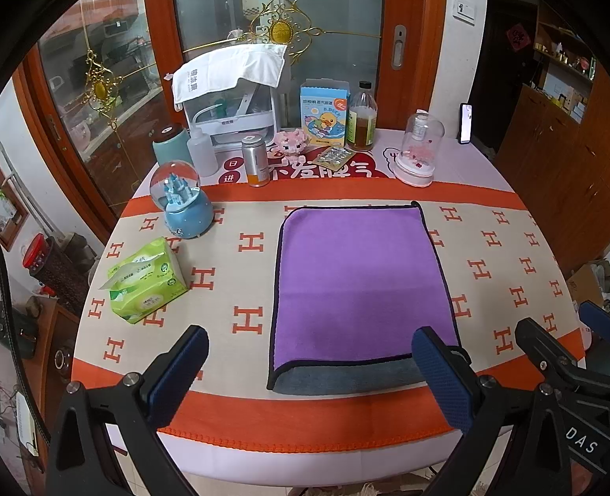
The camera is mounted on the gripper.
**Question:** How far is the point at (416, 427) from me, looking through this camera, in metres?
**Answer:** 0.241 metres.

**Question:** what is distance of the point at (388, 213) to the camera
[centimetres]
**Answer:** The point at (388, 213) sits about 47.1 centimetres away.

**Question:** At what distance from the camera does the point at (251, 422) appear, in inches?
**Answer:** That's 10.2 inches.

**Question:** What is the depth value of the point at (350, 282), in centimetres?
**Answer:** The depth is 38.2 centimetres.

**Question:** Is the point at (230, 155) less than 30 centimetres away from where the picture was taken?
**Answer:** no

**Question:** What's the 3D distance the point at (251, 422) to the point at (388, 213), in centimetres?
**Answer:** Somewhere around 44.3 centimetres.

